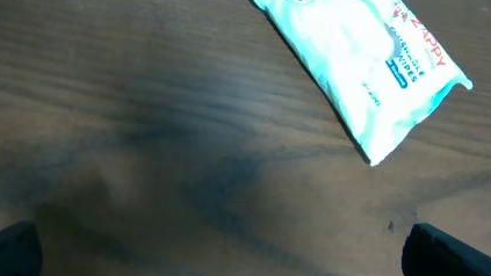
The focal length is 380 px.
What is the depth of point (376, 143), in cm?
20.7
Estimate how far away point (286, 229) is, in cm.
19.2
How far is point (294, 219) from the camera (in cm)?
19.5
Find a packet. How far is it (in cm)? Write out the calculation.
Position in the image: (385, 73)
Edge pixels: (313, 77), (408, 8)
Span in the image = √((408 − 313)² + (77 − 8)²) = 117 px
Physical span ≈ 6.5 cm
Depth = focal length × physical span / span in the image = 380 × 6.5 / 117 = 21.1 cm
